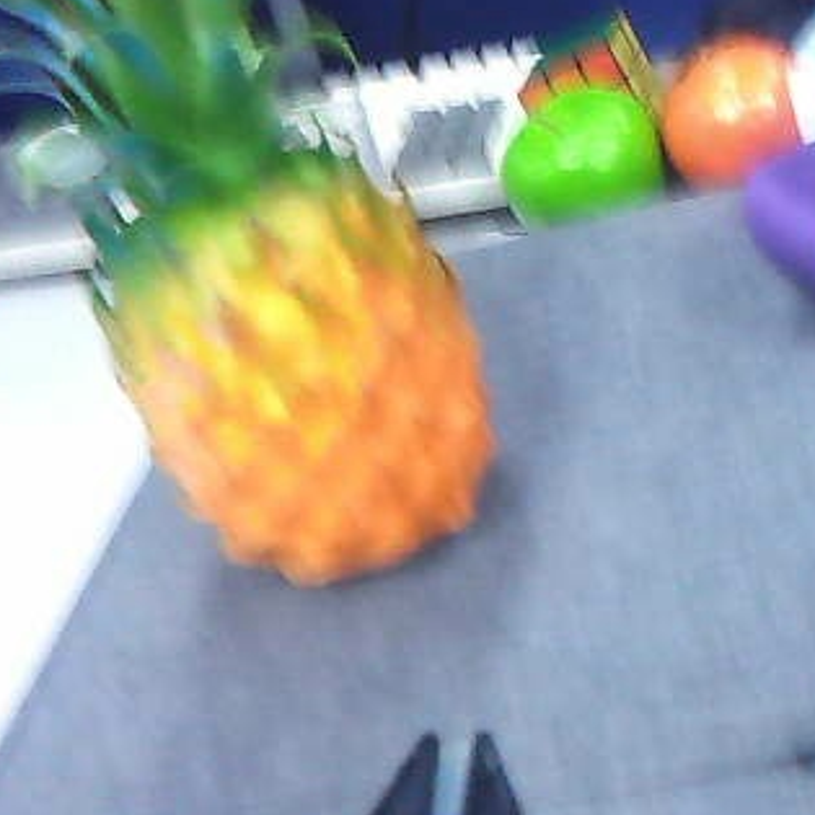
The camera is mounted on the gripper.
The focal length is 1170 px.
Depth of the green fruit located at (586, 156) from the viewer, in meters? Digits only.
0.540
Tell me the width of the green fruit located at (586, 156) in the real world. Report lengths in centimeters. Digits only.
7.4
